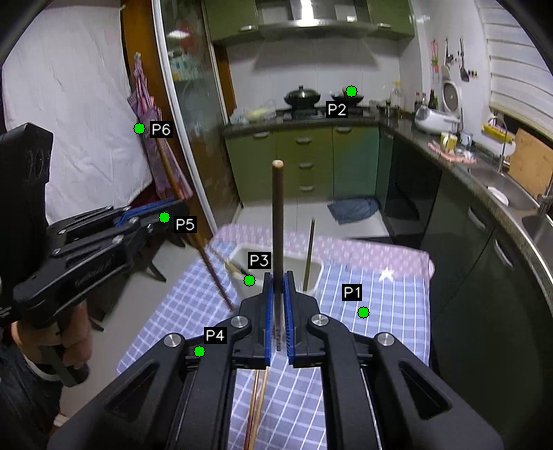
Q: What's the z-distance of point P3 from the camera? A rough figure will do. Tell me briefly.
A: Close to 30cm.
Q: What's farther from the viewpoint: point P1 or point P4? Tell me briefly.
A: Point P1, I'd say.
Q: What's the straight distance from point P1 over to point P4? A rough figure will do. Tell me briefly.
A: Roughly 40cm.
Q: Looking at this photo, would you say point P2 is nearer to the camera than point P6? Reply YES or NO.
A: NO
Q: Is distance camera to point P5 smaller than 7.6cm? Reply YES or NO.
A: NO
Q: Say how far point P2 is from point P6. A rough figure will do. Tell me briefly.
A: I get 188cm.
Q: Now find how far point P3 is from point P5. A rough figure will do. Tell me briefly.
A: My estimate is 18cm.
